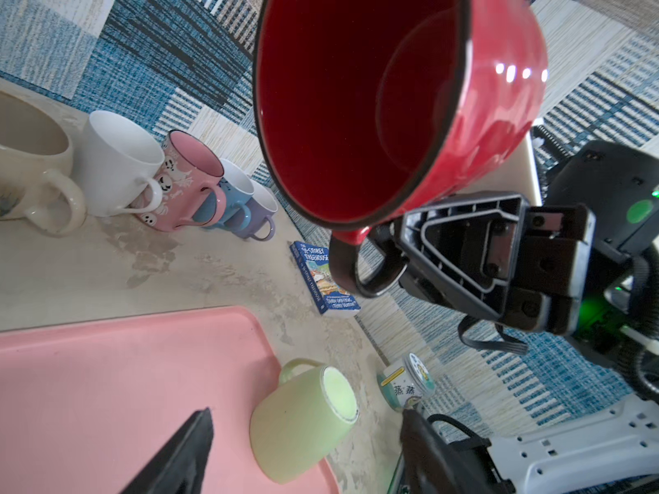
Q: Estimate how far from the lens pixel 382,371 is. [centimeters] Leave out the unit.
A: 66.2
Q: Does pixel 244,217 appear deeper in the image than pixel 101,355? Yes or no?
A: Yes
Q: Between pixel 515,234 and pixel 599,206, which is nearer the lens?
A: pixel 515,234
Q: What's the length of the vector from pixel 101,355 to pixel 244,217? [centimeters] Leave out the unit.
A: 26.0
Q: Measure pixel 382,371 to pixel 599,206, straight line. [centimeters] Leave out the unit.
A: 55.2
